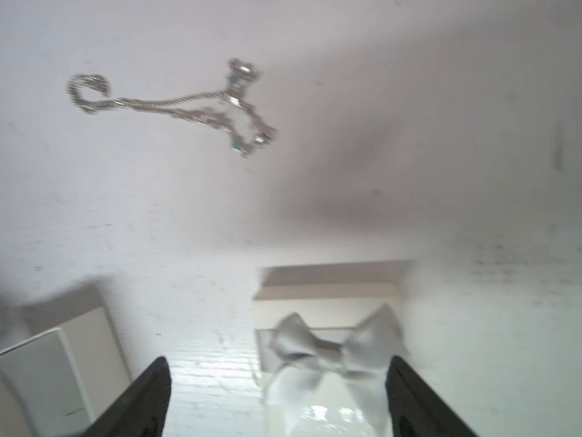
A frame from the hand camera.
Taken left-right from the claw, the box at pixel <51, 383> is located 145 mm left.
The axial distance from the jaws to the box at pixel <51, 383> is 49 mm.
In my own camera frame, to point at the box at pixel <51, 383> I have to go down.
